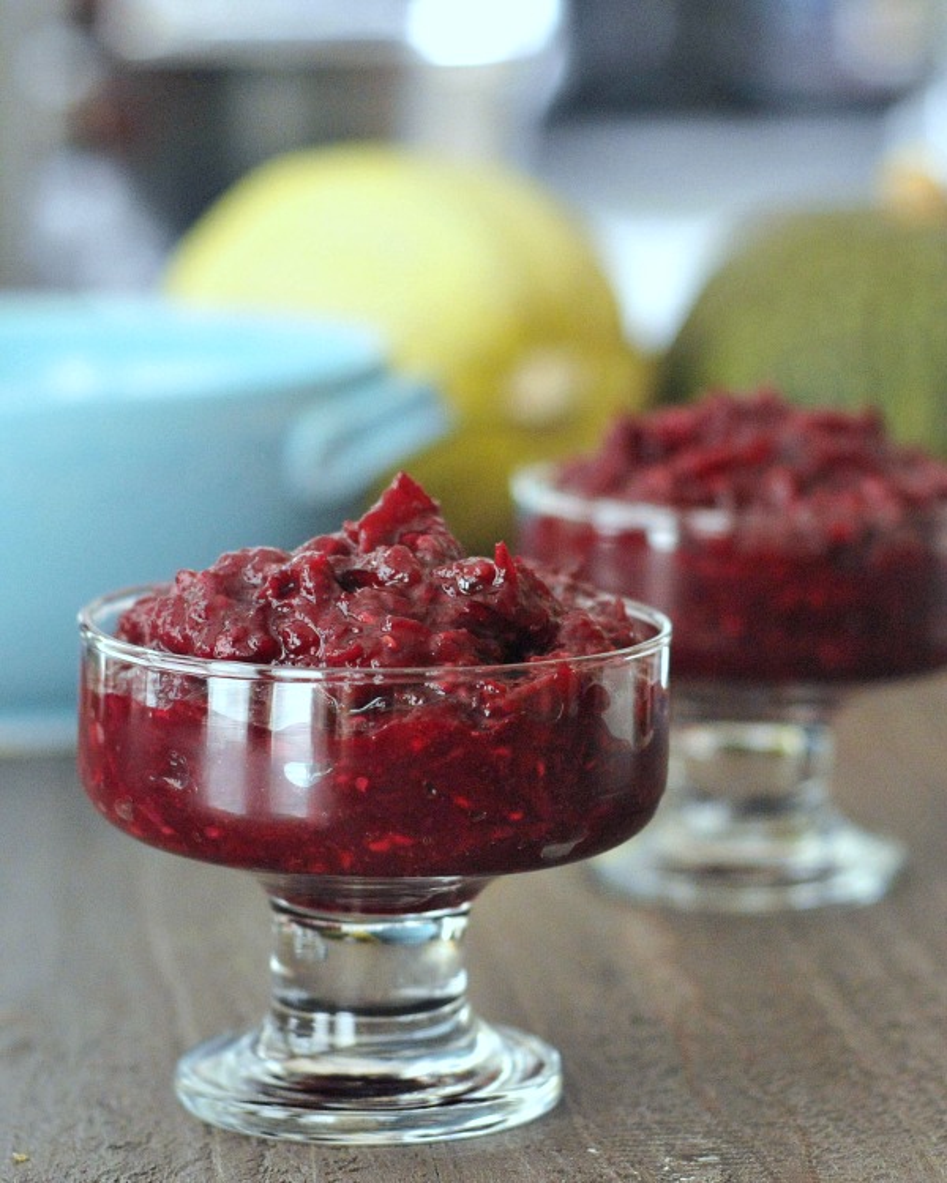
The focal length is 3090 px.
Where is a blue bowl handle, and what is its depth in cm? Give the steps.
Position in the image: (360, 437)
Opposite edges: (284, 481), (437, 393)
Size in the image = sqrt((437 - 284)**2 + (481 - 393)**2) = 177 px
Physical size ~ 4.2 cm
Depth = focal length * physical size / size in the image = 3090 * 4.2 / 177 = 73.3 cm
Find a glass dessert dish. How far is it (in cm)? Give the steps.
Position in the image: (373, 839)
Opposite edges: (363, 532), (401, 1138)
Size in the image = sqrt((401 - 363)**2 + (1138 - 532)**2) = 607 px
Physical size ~ 9.7 cm
Depth = focal length * physical size / size in the image = 3090 * 9.7 / 607 = 49.4 cm
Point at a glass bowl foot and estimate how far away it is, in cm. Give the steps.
Position in the image: (371, 1090)
Opposite edges: (179, 1093), (561, 1087)
Size in the image = sqrt((561 - 179)**2 + (1093 - 1087)**2) = 382 px
Physical size ~ 6.3 cm
Depth = focal length * physical size / size in the image = 3090 * 6.3 / 382 = 51.0 cm
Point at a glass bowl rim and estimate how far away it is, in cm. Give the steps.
Position in the image: (348, 674)
Opposite edges: (82, 636), (665, 650)
Size in the image = sqrt((665 - 82)**2 + (650 - 636)**2) = 583 px
Physical size ~ 9.2 cm
Depth = focal length * physical size / size in the image = 3090 * 9.2 / 583 = 48.8 cm
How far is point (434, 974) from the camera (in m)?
0.516
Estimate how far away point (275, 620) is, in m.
0.493
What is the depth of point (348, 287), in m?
0.946
